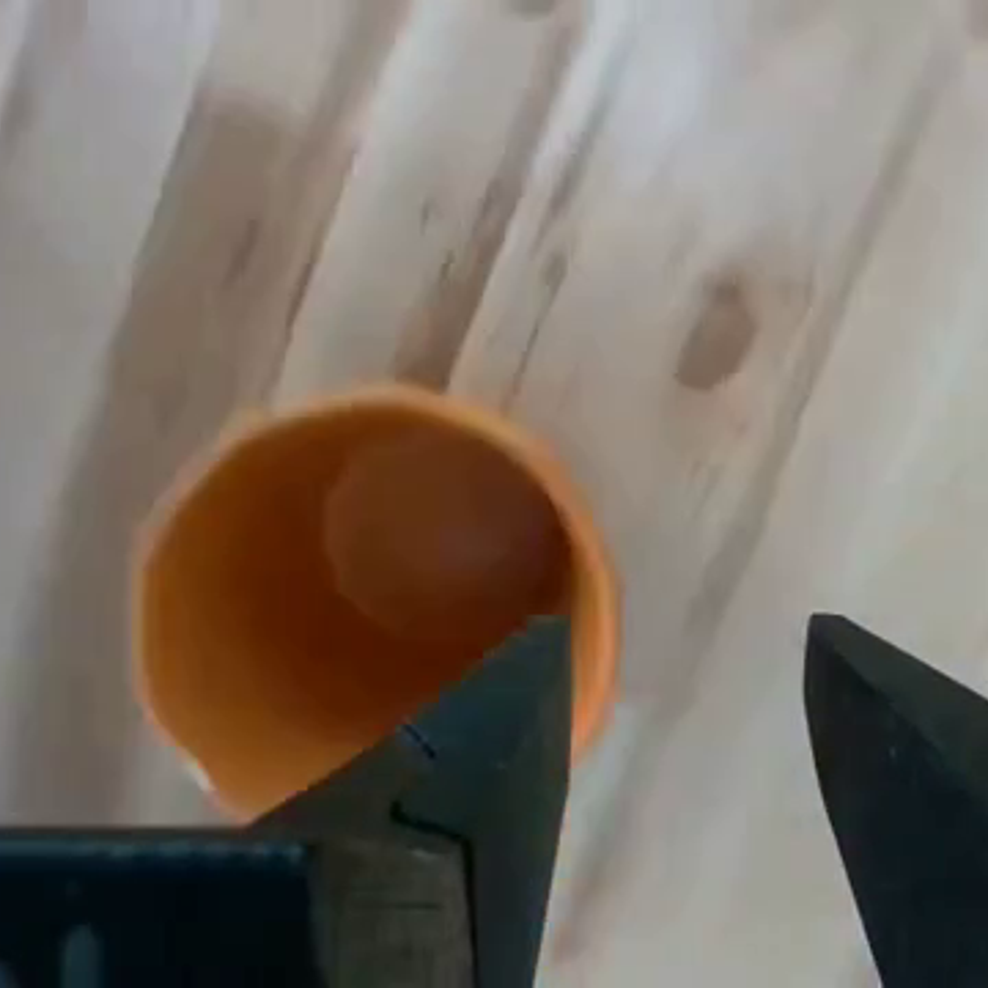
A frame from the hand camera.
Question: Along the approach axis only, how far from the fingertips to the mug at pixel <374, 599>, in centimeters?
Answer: The mug at pixel <374, 599> is 13.4 centimeters ahead.

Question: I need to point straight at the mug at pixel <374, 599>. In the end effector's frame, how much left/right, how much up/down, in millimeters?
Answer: Move 82 millimeters left and 59 millimeters down.

